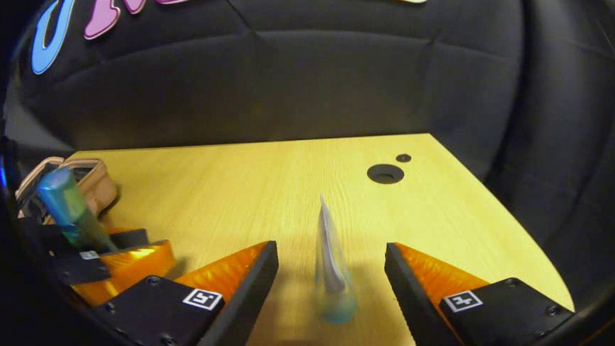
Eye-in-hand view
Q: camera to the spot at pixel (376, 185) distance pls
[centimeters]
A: It's 31 centimeters away.
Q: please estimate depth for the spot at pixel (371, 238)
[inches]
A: The depth is 9 inches.
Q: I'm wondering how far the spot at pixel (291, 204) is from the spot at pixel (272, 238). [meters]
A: It comes to 0.06 meters.
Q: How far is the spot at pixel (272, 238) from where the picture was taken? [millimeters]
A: I'd say 242 millimeters.
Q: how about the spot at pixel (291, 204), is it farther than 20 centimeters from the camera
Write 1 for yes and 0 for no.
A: 1
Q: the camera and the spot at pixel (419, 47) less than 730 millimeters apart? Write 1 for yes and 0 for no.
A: 1
